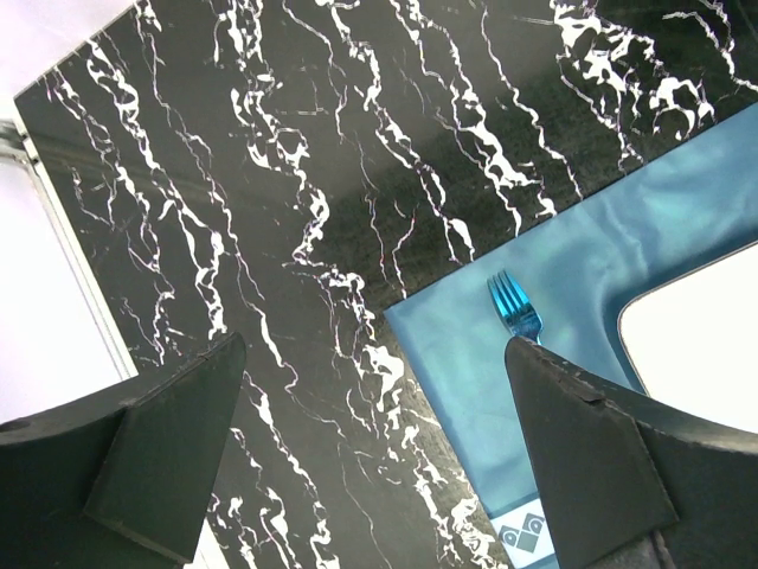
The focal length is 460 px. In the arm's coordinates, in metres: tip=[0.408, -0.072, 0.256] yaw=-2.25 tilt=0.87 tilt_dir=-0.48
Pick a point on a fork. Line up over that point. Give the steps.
Fork: at (519, 317)
Where the gripper would land: (441, 307)
Offset right in the image ≈ 0.062 m
Offset up in the image ≈ -0.005 m
Image right, in the arm's axes = (cos(yaw), sin(yaw)) = (cos(-2.25), sin(-2.25)) = (-0.628, -0.778)
Image up, in the arm's axes = (-sin(yaw), cos(yaw)) = (0.778, -0.628)
Move = offset right × image right + offset up × image up = 0.062 × (-0.628, -0.778) + (-0.005) × (0.778, -0.628) = (-0.043, -0.045) m
New position = tip + move = (0.408, -0.072) + (-0.043, -0.045) = (0.365, -0.117) m
Distance to move = √((-0.043)² + (-0.045)²) = 0.062 m
Already lined up (within 0.02 m)? 0.062 ≥ 0.02, so no
